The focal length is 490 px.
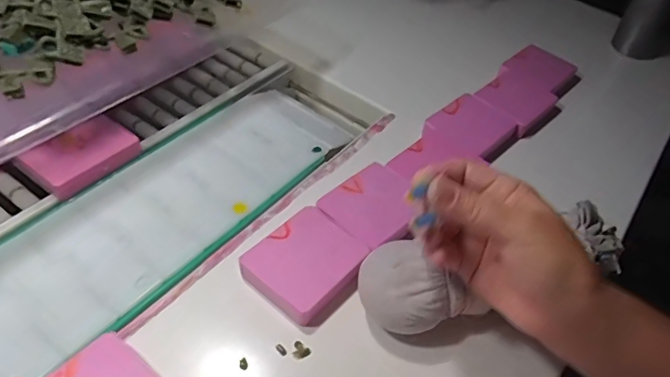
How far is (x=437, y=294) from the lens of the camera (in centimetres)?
32.4

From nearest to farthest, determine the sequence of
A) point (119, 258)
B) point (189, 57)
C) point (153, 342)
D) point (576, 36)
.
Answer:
1. point (153, 342)
2. point (119, 258)
3. point (189, 57)
4. point (576, 36)

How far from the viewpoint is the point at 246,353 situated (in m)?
0.34

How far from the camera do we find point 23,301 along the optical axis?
35.2cm

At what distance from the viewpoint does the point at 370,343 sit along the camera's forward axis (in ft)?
1.14

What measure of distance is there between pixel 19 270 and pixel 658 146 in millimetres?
984

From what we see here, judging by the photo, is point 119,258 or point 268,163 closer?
point 119,258

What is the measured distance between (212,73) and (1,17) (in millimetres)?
213

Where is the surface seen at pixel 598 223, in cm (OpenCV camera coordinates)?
(21.3, 2.8, 38.2)

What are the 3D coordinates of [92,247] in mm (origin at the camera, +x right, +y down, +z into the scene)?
(-180, 45, 384)

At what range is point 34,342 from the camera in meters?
0.33

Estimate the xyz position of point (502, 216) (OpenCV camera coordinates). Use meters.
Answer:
(0.093, 0.016, 0.267)

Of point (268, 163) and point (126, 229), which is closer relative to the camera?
point (126, 229)

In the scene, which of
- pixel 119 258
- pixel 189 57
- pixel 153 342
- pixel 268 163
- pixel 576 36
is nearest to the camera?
pixel 153 342

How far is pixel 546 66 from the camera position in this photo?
0.60 meters

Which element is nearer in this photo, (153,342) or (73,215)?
(153,342)

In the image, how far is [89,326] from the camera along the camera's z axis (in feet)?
1.12

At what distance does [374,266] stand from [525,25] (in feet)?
2.44

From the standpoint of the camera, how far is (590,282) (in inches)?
10.19

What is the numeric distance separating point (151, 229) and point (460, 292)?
0.795ft

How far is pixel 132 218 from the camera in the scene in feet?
1.33

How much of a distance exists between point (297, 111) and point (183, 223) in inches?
6.95

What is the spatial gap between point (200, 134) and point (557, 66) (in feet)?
1.43
